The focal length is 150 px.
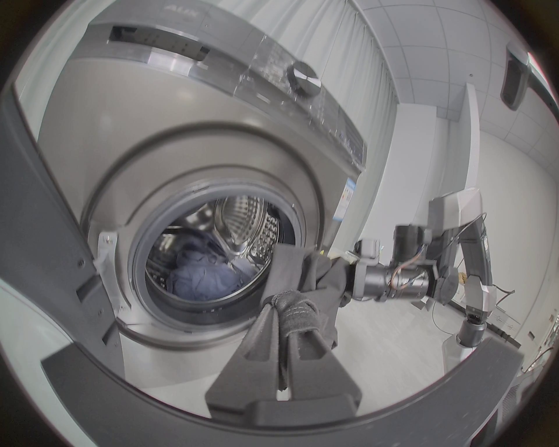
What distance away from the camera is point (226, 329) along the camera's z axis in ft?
0.935

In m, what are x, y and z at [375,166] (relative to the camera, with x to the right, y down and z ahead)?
(1.302, -0.765, 1.754)

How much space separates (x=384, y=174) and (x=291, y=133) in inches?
100.71

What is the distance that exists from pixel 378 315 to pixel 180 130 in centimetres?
144.4

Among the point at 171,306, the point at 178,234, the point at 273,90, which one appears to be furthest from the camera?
the point at 178,234

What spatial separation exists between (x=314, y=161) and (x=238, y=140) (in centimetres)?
13.7

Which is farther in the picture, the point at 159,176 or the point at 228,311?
the point at 228,311

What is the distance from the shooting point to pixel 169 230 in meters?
0.408

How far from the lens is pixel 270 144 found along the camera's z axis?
0.197m

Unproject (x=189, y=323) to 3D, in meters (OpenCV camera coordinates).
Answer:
(-0.173, 0.194, 0.230)

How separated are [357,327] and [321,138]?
3.487 ft

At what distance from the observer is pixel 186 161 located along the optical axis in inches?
5.68

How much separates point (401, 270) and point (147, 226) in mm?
343

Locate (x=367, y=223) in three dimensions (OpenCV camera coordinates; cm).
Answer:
(143.1, -0.1, 222.0)

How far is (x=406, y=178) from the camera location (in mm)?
1813

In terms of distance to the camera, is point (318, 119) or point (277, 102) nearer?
point (277, 102)

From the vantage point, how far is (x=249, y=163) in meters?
0.193

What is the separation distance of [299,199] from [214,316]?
1.050 ft

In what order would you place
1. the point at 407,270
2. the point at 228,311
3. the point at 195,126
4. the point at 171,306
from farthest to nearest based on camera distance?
the point at 228,311 → the point at 171,306 → the point at 407,270 → the point at 195,126

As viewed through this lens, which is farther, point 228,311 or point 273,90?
point 228,311

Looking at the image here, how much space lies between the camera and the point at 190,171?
152mm

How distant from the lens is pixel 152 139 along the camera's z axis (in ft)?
0.359

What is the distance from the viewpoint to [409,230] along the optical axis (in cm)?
18.8
